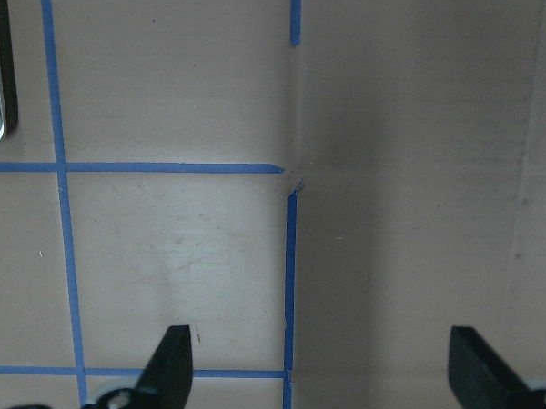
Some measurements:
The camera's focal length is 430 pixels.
Q1. From the camera, how far is the spot at pixel (525, 53), in centimeters?
A1. 40.6 cm

Q2. Tell me the distance from the viewpoint to the spot at pixel (368, 232). I need it in centimeters.
A2. 45.7 cm

Q3. depth from camera for the spot at pixel (96, 11)
I need it in centimeters.
A3. 39.9 cm

Q4. The spot at pixel (368, 232) from the spot at pixel (96, 11), distance, in centimeters?
A4. 34.6 cm

Q5. Please report the distance between the lens and the spot at pixel (401, 197). I need it in centimeters.
A5. 44.7 cm

Q6. Tell which is farther away: the spot at pixel (156, 44) or the spot at pixel (420, 323).
A6. the spot at pixel (420, 323)

Q7. Tell me how far into the scene the spot at pixel (4, 313) sits, measured from the camera. I need it in centimeters.
A7. 48.4 cm

